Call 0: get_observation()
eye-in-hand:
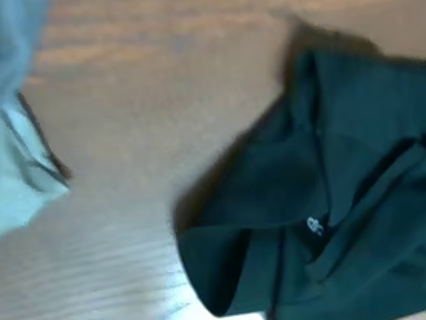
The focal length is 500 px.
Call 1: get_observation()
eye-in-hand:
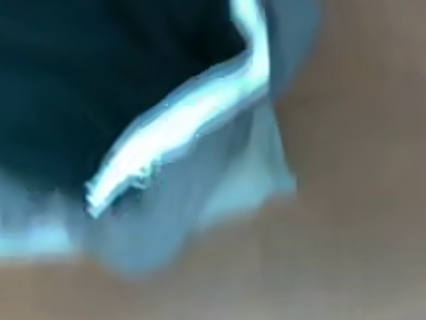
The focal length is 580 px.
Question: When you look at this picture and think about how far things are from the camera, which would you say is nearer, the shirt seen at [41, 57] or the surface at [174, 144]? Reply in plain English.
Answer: Of the shirt seen at [41, 57] and the surface at [174, 144], the camera is closer to the shirt seen at [41, 57].

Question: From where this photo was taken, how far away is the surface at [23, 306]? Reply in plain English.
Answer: The distance between the camera and the surface at [23, 306] comes out to 18.1 inches.

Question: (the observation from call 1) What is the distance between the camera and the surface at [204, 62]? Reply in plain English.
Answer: The picture puts the surface at [204, 62] at a depth of 13.5 inches.

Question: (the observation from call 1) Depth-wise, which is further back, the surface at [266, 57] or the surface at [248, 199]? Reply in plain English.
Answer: Between the surface at [266, 57] and the surface at [248, 199], the object deeper in the scene is the surface at [248, 199].

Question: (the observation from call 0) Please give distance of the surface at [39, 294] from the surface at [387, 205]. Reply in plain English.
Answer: The straight-line distance between the surface at [39, 294] and the surface at [387, 205] is 10.4 inches.

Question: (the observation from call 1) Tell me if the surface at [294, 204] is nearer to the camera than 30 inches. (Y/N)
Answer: Y.

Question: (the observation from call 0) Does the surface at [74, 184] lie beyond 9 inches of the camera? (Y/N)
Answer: Y.

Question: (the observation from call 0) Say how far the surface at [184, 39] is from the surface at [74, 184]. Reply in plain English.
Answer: In the real scene, the surface at [184, 39] and the surface at [74, 184] are separated by 5.2 inches, point to point.

